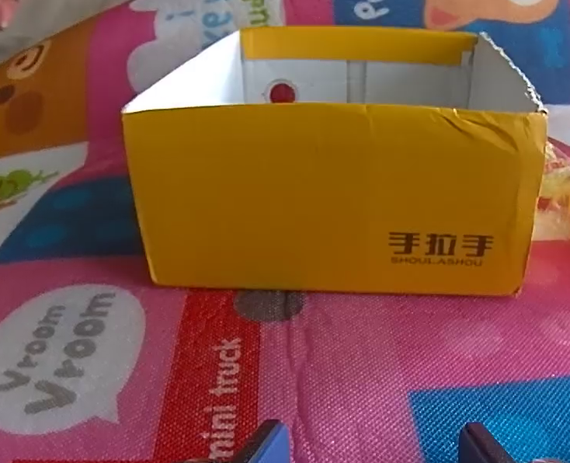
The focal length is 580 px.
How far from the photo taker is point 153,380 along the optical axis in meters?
0.19

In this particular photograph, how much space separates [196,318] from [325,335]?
51 millimetres

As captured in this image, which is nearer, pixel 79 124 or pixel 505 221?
pixel 505 221

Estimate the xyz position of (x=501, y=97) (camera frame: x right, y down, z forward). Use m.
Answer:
(0.097, -0.064, 0.248)

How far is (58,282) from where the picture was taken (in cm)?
24.8

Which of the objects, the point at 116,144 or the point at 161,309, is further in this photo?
the point at 116,144

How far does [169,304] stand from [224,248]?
0.03 metres

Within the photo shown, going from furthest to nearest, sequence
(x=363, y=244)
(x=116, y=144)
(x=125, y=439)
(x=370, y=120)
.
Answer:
1. (x=116, y=144)
2. (x=363, y=244)
3. (x=370, y=120)
4. (x=125, y=439)

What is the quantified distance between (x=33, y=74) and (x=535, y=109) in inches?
16.00

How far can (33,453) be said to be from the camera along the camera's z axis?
159mm

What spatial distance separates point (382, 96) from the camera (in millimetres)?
336

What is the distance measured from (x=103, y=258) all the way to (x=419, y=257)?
0.14 meters

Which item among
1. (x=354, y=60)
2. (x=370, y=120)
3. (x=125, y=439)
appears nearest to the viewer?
(x=125, y=439)

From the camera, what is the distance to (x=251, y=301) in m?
0.23

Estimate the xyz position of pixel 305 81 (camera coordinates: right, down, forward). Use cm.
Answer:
(1.0, -8.9, 33.6)

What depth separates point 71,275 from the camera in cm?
25.3

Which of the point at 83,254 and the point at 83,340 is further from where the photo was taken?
the point at 83,254

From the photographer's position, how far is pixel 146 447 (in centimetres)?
16.3

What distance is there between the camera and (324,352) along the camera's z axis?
20.2cm

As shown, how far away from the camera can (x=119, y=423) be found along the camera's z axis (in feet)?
0.56

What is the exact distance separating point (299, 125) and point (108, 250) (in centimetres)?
12.4

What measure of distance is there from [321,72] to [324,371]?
0.20 m

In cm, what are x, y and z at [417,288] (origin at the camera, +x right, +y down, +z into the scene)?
(5.2, 2.2, 22.3)
